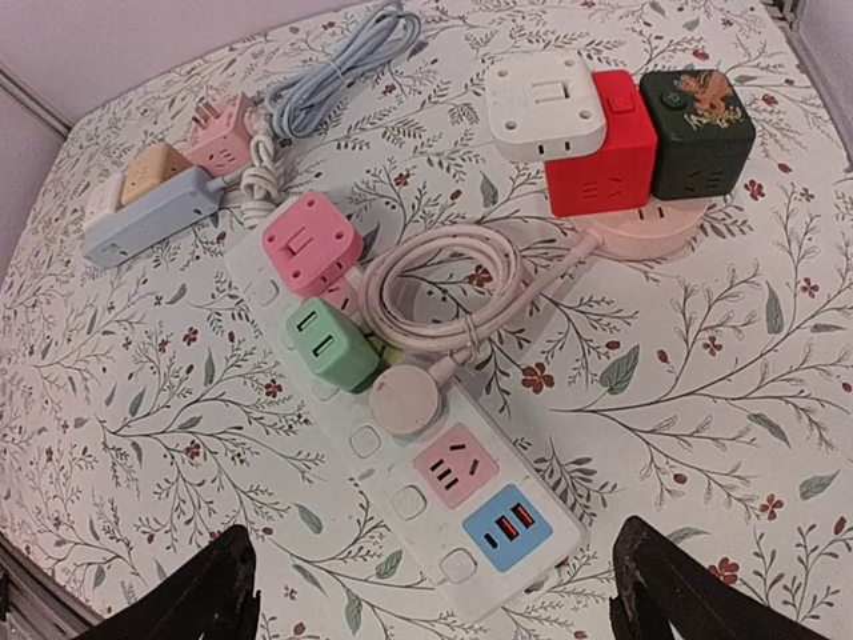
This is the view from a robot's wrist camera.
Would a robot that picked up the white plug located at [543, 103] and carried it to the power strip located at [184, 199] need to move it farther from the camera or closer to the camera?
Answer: farther
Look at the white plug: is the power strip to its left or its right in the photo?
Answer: left
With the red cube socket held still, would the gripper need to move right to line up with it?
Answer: yes
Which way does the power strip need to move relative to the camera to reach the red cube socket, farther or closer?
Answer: closer
